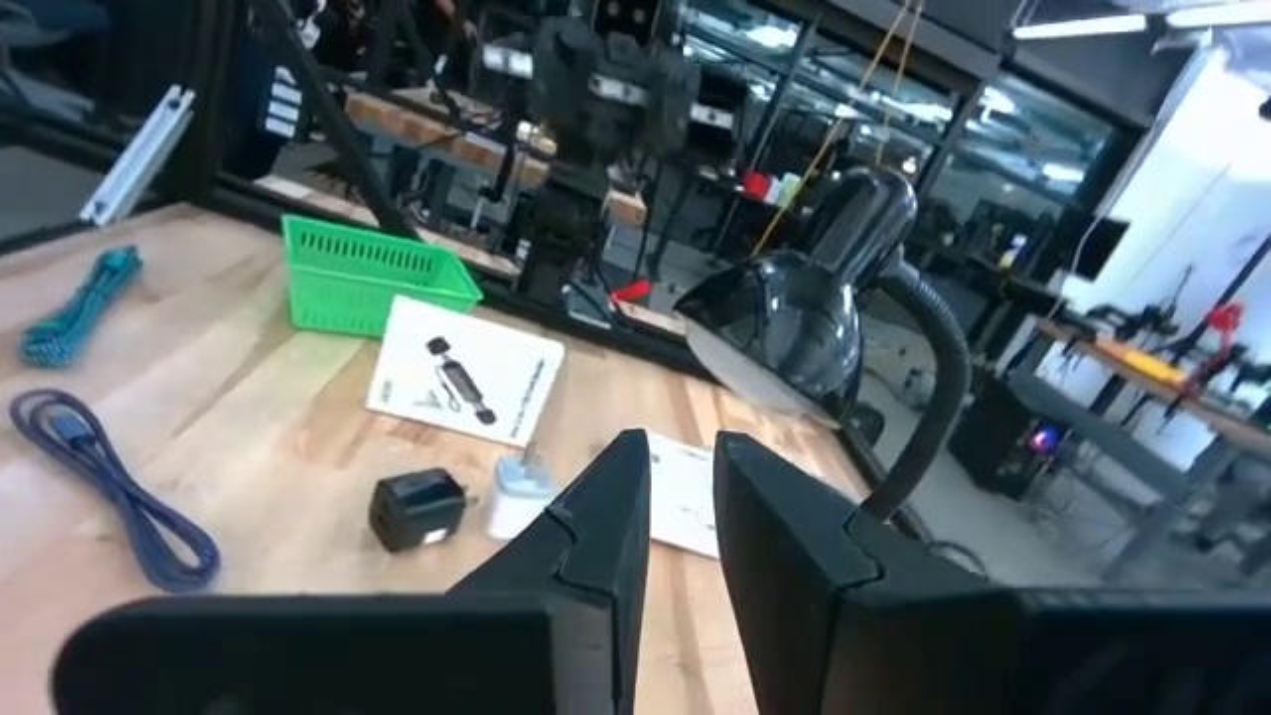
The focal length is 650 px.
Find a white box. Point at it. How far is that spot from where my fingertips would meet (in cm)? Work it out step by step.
Where the fingertips would meet: pixel (694, 463), depth ≈ 10.9 cm
White box: pixel (465, 370), depth ≈ 44.1 cm
Forward = object depth - fingertip depth = 44.1 - 10.9 = 33.2 cm
Right of the fingertips ≈ -12.3 cm
Down from the fingertips ≈ -0.7 cm
Straight-line distance = √(forward² + right² + down²) = √(33.2² + (-12.3)² + (-0.7)²) = 35.4 cm
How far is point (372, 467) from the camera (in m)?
0.40
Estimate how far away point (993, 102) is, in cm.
453.5
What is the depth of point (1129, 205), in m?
3.99
